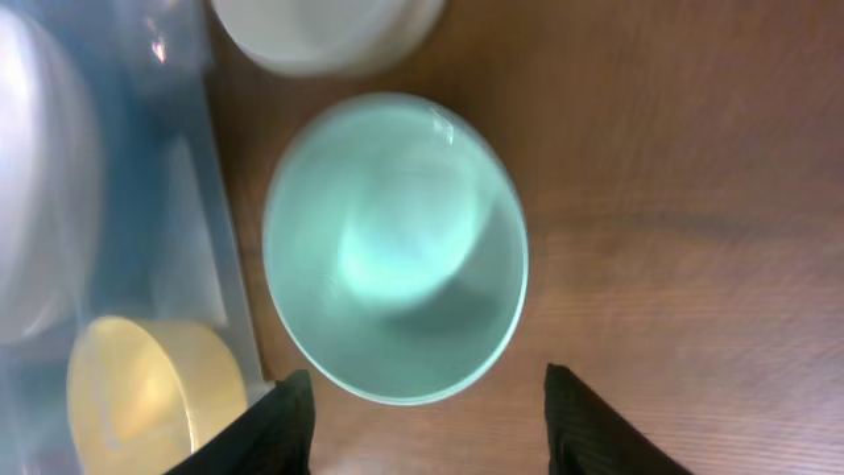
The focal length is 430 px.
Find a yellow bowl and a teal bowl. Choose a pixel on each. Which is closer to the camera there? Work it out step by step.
Yellow bowl: pixel (156, 393), depth ≈ 25.5 cm
Teal bowl: pixel (397, 236), depth ≈ 21.8 cm
Comparison: 21.8 < 25.5
Closer to the camera: teal bowl
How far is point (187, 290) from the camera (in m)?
0.292
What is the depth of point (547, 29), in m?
0.183
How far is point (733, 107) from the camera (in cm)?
15.6
